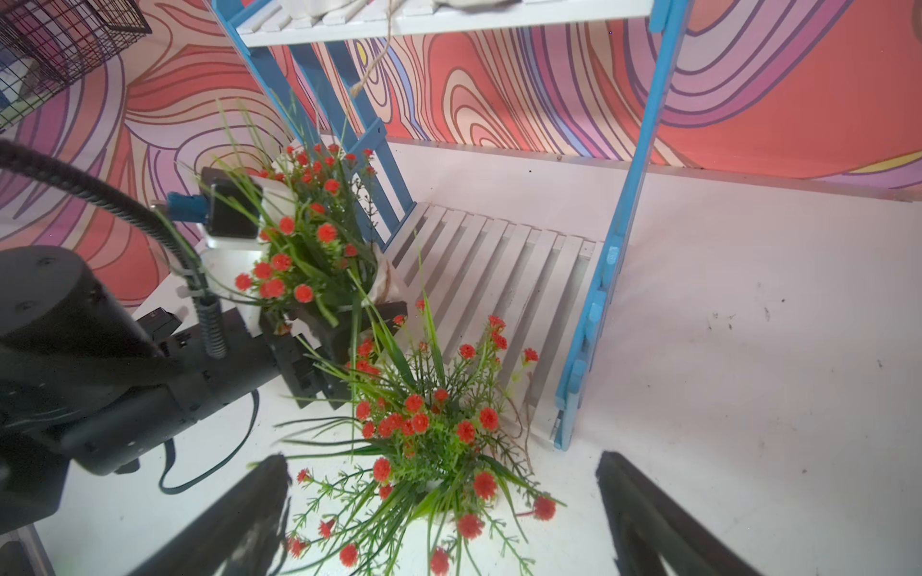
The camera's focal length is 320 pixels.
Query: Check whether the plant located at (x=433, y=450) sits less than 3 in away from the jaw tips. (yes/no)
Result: No.
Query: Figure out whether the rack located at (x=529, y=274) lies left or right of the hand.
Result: right
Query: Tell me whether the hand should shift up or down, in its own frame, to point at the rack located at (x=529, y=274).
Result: down
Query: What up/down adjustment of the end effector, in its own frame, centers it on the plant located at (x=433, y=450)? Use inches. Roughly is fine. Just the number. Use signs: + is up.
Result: -3
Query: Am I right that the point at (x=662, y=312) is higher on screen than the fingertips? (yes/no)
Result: Yes.
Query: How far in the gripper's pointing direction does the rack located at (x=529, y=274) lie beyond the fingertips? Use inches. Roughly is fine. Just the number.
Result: 12
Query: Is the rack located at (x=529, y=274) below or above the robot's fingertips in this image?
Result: Above.
